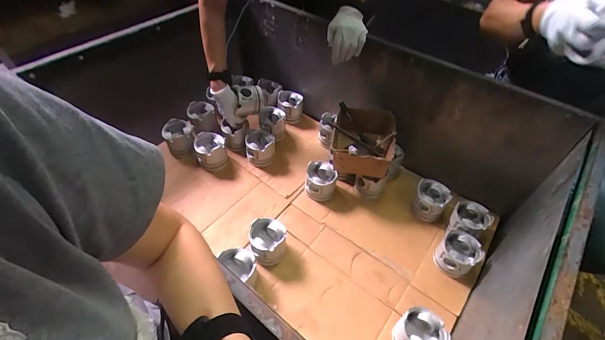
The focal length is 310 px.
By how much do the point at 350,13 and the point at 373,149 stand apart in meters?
0.367

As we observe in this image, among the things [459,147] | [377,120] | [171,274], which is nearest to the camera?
[171,274]

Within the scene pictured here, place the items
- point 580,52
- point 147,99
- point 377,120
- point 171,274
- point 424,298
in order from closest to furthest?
point 171,274 < point 580,52 < point 424,298 < point 377,120 < point 147,99

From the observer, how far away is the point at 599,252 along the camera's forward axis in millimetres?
717

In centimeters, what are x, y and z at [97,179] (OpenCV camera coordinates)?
(-14.7, 0.7, 22.4)

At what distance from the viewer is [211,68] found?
0.880 metres

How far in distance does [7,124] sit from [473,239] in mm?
873

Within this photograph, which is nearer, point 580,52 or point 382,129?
point 580,52

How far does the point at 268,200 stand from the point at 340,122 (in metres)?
0.332

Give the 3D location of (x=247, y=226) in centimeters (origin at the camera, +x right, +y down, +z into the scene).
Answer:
(-15.5, 16.0, 87.7)

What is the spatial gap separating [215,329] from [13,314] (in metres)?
0.166

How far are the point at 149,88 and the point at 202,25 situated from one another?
1.137ft

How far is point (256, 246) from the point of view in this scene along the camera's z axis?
0.771 meters

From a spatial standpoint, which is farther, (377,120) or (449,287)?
(377,120)

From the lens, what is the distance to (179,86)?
1069mm

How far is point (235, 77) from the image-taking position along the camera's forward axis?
4.056 ft

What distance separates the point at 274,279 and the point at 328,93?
0.661m

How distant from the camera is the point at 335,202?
3.082 ft

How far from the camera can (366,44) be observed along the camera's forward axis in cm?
85.0

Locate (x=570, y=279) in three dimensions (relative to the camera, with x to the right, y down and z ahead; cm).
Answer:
(35.6, 14.5, 41.5)

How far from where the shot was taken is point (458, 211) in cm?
86.3

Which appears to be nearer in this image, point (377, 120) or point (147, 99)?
point (377, 120)

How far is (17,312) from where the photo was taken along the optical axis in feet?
0.543
